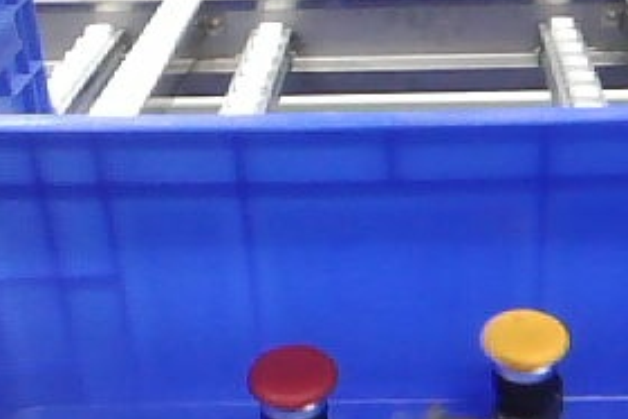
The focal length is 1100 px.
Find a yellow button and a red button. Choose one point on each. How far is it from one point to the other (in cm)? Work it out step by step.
Yellow button: at (525, 339), depth: about 47.4 cm
Red button: at (294, 377), depth: about 46.3 cm
Gap across the image: about 10.0 cm
Depth gap = 47.4 - 46.3 = 1.1 cm
Total distance = sqrt(gap across the image^2 + depth gap^2) = sqrt(10.0^2 + 1.1^2) = 10.1 cm
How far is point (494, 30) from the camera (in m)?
1.130
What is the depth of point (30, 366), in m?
0.549
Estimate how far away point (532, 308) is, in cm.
52.9
